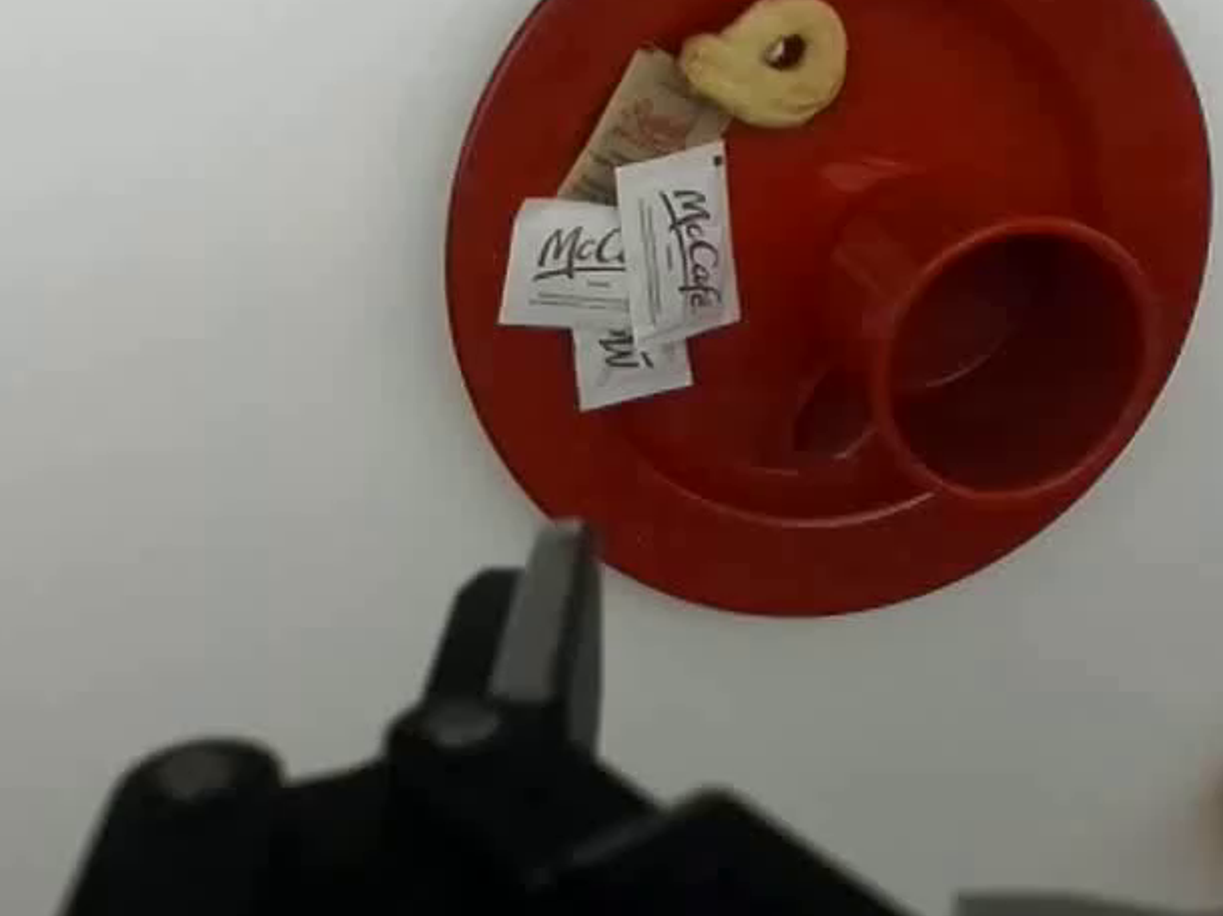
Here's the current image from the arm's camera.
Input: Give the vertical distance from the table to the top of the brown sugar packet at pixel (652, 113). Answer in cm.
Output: 1.7 cm
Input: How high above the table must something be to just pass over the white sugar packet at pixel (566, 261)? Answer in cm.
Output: 2.2 cm
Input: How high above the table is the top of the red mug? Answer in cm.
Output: 8.1 cm
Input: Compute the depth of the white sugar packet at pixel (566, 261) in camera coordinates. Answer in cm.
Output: 46.8 cm
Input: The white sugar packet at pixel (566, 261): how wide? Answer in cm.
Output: 3.7 cm
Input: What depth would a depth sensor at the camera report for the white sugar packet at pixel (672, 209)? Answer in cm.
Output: 47.2 cm
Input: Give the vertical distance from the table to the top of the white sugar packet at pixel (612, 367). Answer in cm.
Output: 1.6 cm
